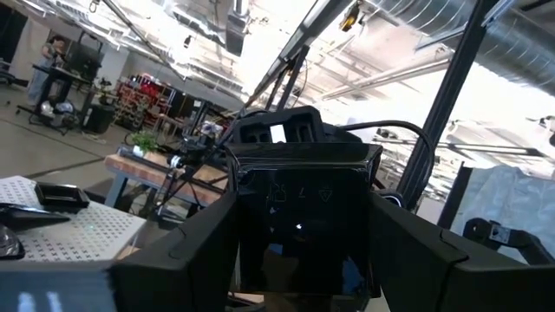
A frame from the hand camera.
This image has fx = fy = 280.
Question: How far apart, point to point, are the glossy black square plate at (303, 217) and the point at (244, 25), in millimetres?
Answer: approximately 3722 mm

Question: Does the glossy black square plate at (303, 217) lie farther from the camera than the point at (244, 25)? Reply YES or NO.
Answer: NO

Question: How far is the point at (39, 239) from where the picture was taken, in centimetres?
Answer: approximately 35 cm

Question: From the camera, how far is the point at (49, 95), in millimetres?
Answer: approximately 4465 mm

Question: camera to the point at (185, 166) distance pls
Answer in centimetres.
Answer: approximately 159 cm

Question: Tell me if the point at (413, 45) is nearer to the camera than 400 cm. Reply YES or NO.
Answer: YES

